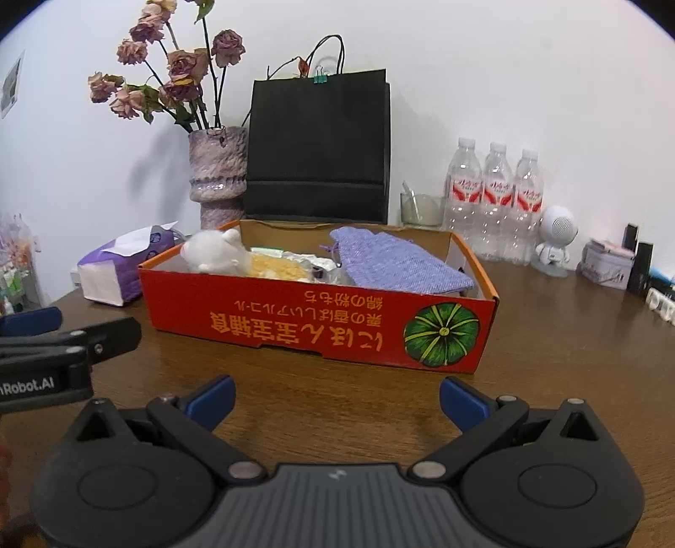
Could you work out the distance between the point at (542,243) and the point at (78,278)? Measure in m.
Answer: Best guess: 1.547 m.
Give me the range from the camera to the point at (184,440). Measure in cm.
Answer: I'd say 6.3 cm.
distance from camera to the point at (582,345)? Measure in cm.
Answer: The point at (582,345) sits about 28.3 cm away.
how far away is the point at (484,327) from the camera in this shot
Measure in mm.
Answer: The camera is 224 mm from the point at (484,327).
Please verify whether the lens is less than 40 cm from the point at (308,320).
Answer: yes
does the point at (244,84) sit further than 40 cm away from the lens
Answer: yes
